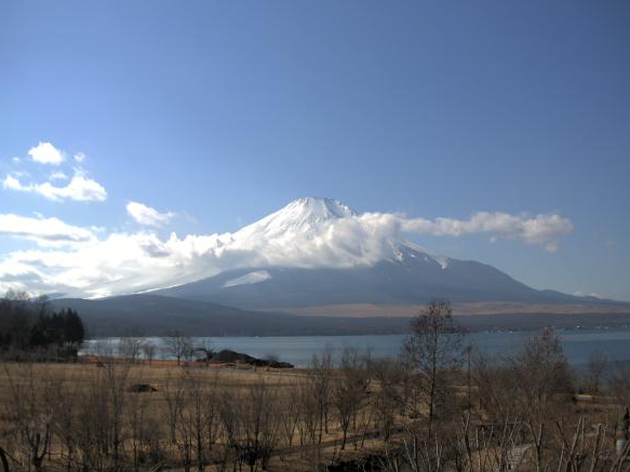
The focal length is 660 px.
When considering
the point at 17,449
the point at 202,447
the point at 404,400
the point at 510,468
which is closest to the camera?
the point at 510,468

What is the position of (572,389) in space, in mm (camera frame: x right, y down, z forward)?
(14878, 8886, 37851)

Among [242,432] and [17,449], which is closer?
[17,449]

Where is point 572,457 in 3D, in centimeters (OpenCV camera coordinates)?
(232, 200, 589)

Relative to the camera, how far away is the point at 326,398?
1294 inches

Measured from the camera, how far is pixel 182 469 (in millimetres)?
23916

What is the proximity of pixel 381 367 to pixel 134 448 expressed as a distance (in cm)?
2081

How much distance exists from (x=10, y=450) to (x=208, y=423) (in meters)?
7.31

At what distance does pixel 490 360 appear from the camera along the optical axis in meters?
41.7

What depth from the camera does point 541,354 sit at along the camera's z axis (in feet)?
107

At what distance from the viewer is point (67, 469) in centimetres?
2153

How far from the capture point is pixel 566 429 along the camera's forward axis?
16.9 m

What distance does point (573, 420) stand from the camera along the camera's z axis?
24.6 metres

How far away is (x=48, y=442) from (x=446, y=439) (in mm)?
12989

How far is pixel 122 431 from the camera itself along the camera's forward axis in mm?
27260

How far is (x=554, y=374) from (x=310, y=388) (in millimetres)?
11967

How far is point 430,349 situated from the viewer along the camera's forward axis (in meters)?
34.0

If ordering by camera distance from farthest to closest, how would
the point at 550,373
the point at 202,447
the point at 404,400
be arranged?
the point at 404,400, the point at 550,373, the point at 202,447

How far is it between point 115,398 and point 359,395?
1489 centimetres

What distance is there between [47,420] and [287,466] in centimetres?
1054

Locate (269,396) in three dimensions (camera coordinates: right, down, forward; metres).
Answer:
(-1.92, 6.82, 27.67)

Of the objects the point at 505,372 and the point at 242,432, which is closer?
the point at 242,432
